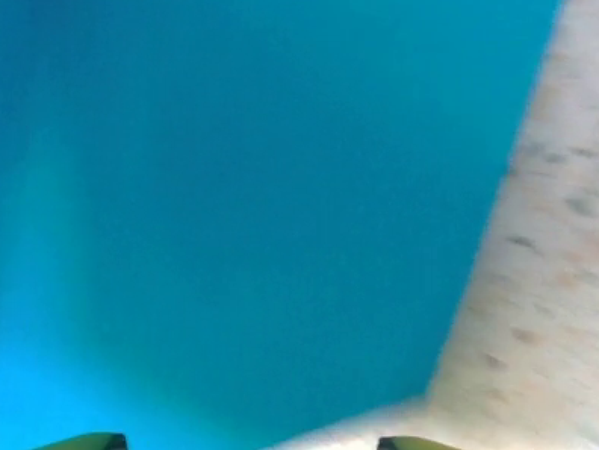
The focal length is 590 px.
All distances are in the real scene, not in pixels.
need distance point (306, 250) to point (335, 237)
0.6 centimetres.
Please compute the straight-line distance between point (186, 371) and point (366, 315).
3.7 centimetres.
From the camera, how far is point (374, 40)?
9.4 centimetres.
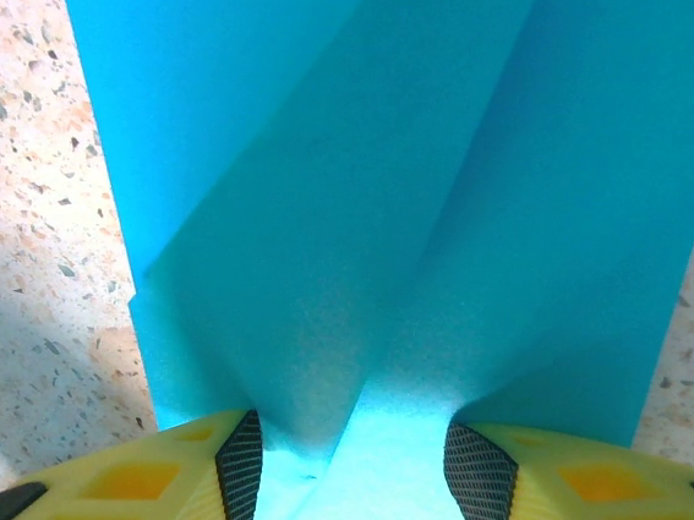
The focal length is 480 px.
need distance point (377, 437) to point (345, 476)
1.5 centimetres.
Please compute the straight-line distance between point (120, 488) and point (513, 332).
6.4 centimetres.
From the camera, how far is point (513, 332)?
7.6 centimetres.
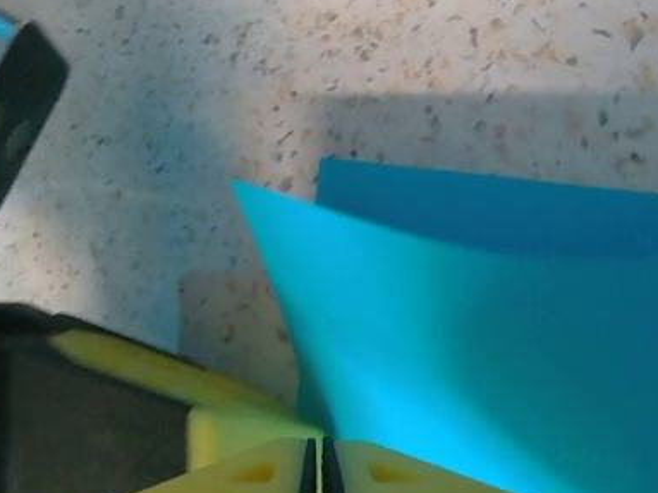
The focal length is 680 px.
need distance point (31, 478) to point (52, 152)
13.6 centimetres.
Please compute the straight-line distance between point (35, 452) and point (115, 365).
2.1 centimetres.
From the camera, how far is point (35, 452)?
11.7 centimetres.
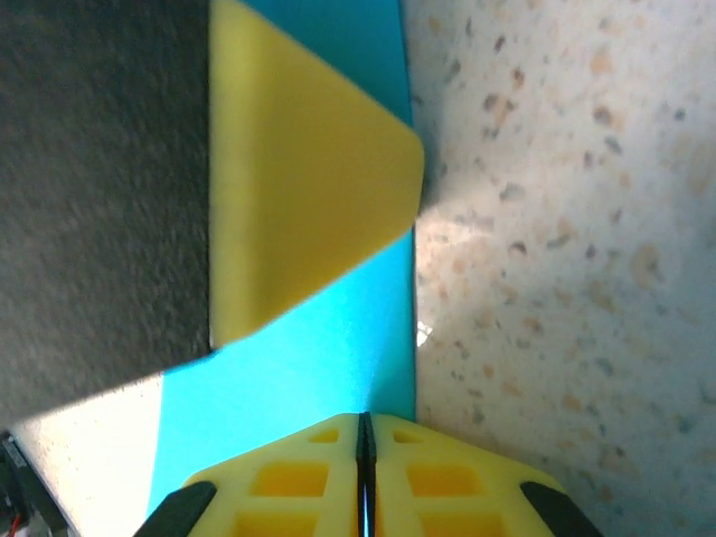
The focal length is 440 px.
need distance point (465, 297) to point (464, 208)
1.5 centimetres.
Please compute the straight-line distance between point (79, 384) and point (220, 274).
1.9 centimetres.
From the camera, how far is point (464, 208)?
7.0 centimetres.
